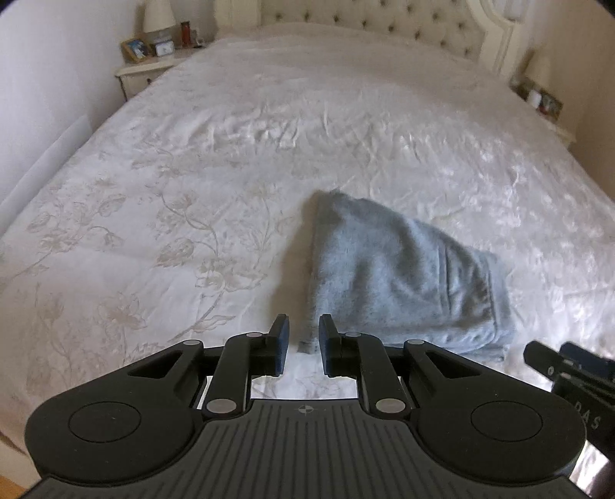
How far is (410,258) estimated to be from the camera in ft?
1.239

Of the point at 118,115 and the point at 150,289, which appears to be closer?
the point at 150,289

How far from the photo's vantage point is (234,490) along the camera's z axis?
0.037 meters

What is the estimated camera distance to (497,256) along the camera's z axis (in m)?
0.409

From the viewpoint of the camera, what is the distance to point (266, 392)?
0.275 m

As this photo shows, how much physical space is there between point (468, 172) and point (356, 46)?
900 millimetres

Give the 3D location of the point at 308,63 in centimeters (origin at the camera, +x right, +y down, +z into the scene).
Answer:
(1.2, -70.3, 86.1)

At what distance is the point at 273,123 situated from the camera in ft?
1.932

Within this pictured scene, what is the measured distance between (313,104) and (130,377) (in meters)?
0.743

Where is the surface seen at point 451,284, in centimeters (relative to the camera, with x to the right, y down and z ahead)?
(20.6, 3.8, 36.6)

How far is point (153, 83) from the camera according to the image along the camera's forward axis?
0.720 m

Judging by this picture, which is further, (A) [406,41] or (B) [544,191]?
(A) [406,41]

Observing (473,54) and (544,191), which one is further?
(473,54)

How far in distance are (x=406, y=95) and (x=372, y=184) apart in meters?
0.543

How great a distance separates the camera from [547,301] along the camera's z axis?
36.0 centimetres

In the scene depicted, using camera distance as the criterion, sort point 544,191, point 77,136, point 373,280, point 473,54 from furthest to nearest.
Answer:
point 473,54 → point 77,136 → point 544,191 → point 373,280

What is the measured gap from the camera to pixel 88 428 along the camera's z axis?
4.2 centimetres

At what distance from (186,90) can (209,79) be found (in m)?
0.100

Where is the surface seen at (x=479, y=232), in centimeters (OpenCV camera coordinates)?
(31.0, -4.5, 43.9)

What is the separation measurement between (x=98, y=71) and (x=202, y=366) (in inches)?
72.24

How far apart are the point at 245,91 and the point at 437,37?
1.352m

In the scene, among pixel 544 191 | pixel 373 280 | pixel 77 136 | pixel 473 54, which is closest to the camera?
pixel 373 280

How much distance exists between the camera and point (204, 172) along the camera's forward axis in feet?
1.555
